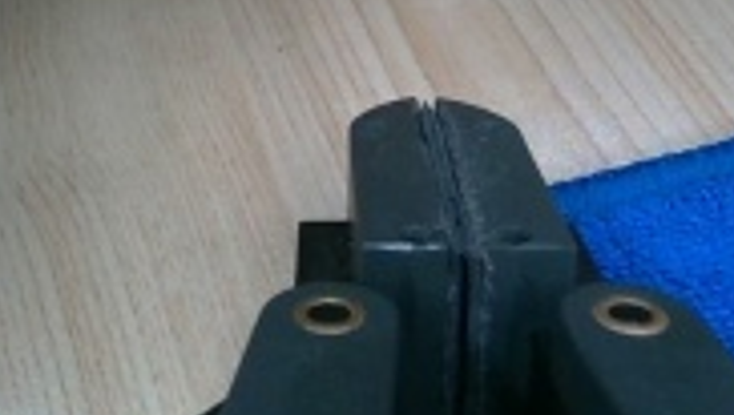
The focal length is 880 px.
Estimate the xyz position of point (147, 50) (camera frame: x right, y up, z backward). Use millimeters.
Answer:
(-38, 27, -148)

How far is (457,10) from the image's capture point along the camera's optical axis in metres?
0.151

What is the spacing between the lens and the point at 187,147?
140mm

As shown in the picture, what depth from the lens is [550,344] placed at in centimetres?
7.5

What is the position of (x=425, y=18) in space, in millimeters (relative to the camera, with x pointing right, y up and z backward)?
(10, 33, -150)

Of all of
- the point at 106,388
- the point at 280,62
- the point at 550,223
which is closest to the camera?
the point at 550,223

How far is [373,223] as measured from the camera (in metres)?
0.085

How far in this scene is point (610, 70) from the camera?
14.5cm

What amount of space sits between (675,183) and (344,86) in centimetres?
5.4

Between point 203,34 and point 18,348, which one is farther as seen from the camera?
point 203,34

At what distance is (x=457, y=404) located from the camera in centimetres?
8.6

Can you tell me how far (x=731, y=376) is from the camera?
2.58 inches

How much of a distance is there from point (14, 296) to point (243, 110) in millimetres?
45

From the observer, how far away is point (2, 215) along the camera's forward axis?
0.446 feet

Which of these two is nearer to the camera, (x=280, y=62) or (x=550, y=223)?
(x=550, y=223)

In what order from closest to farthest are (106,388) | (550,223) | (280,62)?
(550,223), (106,388), (280,62)

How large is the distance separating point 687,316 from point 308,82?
0.085m

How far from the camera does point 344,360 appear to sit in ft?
0.223

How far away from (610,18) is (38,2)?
0.101 m

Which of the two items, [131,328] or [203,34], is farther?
[203,34]

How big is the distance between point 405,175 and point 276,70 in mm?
60

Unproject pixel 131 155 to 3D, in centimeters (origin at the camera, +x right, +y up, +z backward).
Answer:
(-3.8, 0.9, -14.0)

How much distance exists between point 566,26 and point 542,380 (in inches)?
3.34
